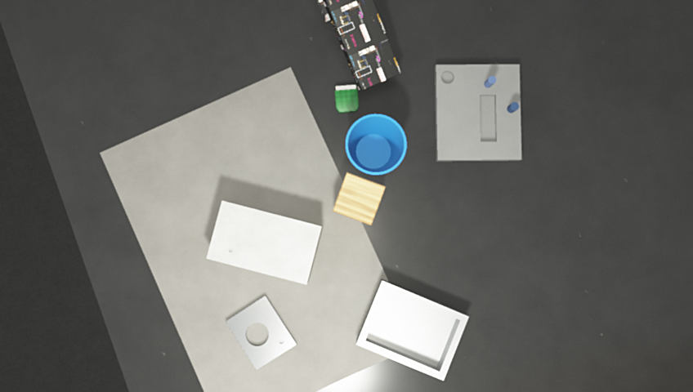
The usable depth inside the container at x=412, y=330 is 2.7 cm.
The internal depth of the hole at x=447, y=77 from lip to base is 0.7 cm.
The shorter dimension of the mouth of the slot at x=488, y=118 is 2.3 cm.
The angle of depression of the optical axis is 87 deg.
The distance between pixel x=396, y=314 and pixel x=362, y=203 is 16.6 cm.
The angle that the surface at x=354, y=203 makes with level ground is 0 deg.
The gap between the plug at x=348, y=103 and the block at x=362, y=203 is 9.0 cm.
